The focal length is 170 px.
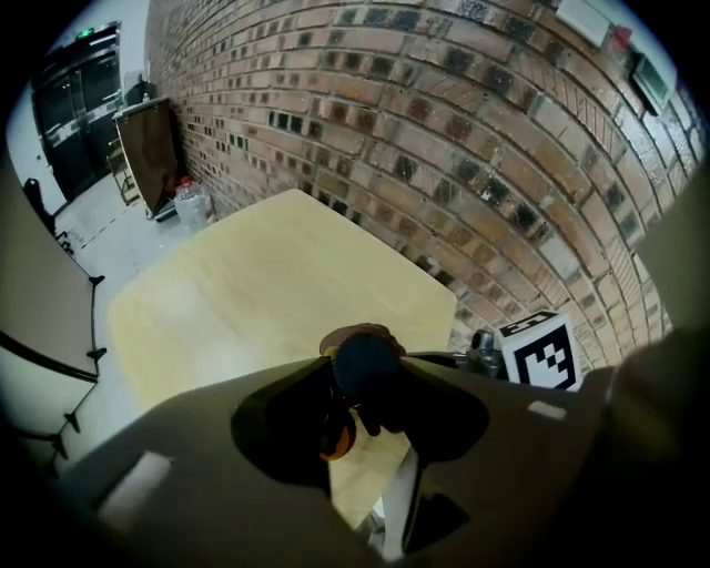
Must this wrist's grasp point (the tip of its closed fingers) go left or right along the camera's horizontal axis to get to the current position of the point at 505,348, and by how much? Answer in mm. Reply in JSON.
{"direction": "right", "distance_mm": 94}

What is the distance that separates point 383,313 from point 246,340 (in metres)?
0.251

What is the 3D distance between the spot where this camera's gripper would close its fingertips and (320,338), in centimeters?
17.8

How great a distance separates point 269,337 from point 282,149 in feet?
1.808

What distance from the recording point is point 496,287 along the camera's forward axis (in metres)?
0.353

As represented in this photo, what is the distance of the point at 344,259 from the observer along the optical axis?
0.383 metres

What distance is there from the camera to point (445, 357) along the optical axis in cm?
17.2

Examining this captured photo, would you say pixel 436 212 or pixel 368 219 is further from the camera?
pixel 368 219

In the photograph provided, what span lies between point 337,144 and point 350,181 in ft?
0.321

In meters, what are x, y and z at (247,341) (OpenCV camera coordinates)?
(-0.173, 0.096, 0.228)

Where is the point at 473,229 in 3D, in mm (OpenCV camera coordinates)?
(250, -111, 311)

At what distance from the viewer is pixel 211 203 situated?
0.987 m

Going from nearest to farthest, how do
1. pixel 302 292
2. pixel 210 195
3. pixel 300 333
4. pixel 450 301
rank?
pixel 300 333, pixel 302 292, pixel 450 301, pixel 210 195

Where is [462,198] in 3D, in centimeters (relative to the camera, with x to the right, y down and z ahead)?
(21.2, -16.7, 28.6)

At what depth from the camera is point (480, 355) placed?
0.126m

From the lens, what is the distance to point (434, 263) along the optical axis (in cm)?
41.7

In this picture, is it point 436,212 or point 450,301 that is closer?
point 436,212

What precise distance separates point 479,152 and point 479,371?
1.130 ft

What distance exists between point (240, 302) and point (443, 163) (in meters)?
0.457

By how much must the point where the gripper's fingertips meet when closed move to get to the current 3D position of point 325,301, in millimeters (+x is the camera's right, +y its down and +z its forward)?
(-68, -14, 200)

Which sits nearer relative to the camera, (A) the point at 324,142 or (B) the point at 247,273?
(B) the point at 247,273

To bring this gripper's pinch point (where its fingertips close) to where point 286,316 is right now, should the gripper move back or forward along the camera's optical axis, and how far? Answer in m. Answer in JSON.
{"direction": "forward", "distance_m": 0.160}

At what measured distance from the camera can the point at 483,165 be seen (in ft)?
0.745

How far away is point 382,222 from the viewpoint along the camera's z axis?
0.426 metres

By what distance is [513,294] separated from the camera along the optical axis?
13.13 inches

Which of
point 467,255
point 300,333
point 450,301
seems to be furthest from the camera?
point 450,301

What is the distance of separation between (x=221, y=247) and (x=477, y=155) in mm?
541
